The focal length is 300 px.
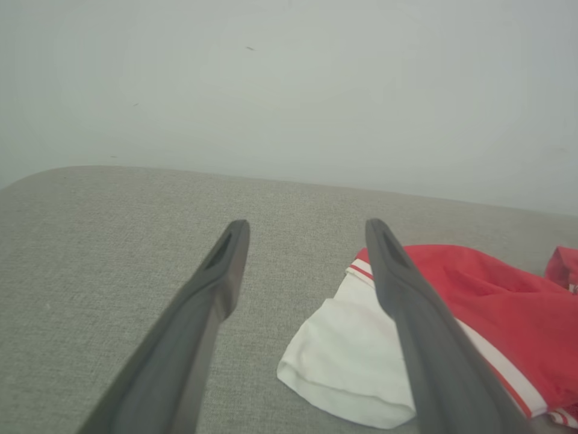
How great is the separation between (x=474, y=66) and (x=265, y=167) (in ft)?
1.424

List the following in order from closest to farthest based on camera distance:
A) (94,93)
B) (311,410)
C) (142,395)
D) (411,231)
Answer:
(142,395) → (311,410) → (411,231) → (94,93)

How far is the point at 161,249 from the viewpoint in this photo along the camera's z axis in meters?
0.289

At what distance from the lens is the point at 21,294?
24.0cm

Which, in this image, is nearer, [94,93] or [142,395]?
[142,395]

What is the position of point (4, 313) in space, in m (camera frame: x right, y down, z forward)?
(-0.207, 0.070, 0.225)

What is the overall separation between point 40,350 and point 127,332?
0.175ft

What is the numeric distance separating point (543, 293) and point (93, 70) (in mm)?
701

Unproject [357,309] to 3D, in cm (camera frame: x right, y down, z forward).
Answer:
(5.6, 7.6, 23.9)

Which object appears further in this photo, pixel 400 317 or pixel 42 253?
pixel 42 253

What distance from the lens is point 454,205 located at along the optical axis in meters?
0.421

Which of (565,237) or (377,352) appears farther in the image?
(565,237)

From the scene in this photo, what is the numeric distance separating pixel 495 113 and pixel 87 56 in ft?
2.460

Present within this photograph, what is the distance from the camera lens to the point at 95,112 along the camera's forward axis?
577 millimetres

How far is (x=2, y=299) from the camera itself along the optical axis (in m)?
0.235

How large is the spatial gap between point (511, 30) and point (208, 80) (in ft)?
1.754

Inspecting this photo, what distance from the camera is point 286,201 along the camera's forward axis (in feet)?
1.276

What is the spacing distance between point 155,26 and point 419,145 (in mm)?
516

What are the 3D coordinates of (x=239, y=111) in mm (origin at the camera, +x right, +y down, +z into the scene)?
(-92, -198, 556)

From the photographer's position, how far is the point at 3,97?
0.571 m

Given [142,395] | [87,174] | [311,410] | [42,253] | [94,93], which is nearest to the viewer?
[142,395]

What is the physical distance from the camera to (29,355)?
0.656 feet

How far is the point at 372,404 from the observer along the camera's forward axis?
18.3 cm
